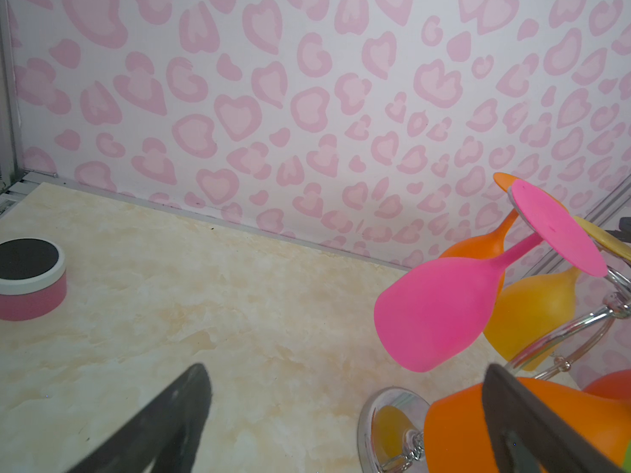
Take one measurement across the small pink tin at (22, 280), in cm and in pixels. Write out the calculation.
True span ≈ 8.0 cm
Opposite edges: (18, 239), (27, 319)
Apparent span = √((27 − 18)² + (319 − 239)²) = 81 px
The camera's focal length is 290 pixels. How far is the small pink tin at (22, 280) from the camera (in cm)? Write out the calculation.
Distance = focal length × true span / apparent span = 290 × 8.0 / 81 = 28.6 cm
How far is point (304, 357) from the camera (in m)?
0.417
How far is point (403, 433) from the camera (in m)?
0.378
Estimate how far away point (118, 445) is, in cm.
6.3
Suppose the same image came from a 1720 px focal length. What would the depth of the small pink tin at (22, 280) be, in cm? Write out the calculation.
Distance = focal length × true span / apparent span = 1720 × 8.0 / 81 = 169.9 cm
